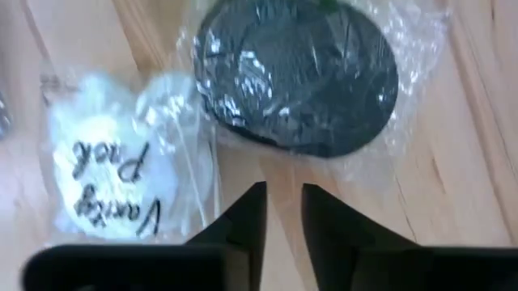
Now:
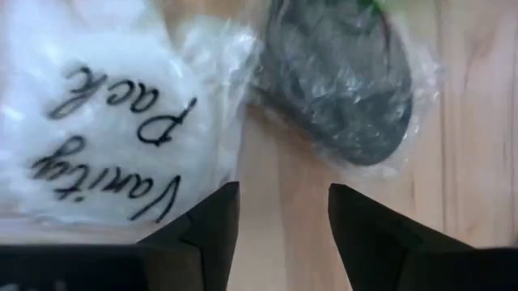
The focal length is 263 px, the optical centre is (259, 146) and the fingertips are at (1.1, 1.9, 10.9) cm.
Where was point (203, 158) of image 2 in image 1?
[171, 185]
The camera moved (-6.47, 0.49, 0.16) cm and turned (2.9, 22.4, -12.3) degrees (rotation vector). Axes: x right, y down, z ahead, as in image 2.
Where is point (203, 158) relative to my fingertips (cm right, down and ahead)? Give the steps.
Match in image 1: (171, 185)
Lens distortion: small
Without the rotation = (171, 185) rotated by (-2.9, -22.4, 12.3) degrees = (20, 173)
Parallax in x = 20 − 203 = -183 px
Pixels from centre = 20 − 259 = -239 px
Depth = (focal length × move right − pixels from centre × move ahead) ÷ parallax = (263 × (-6.47) − (-239) × 0.16) ÷ (-183) = (-1701.61 − (-38.24)) ÷ (-183) = -1663.37 ÷ (-183) = 9.1 cm
Right of the camera = (x − centre x) × depth ÷ focal length = (203 − 259) × 9.1 ÷ 263 = -1.9 cm
Down from the camera = (y − centre y) × depth ÷ focal length = (158 − 146) × 9.1 ÷ 263 = 0.4 cm
From the fingertips = (right, down, depth) − fingertips = (-1.9, 0.4, 9.1) − (1.1, 1.9, 10.9) = (-3.0, -1.5, -1.8) cm
Is that point where the fingertips would close? no
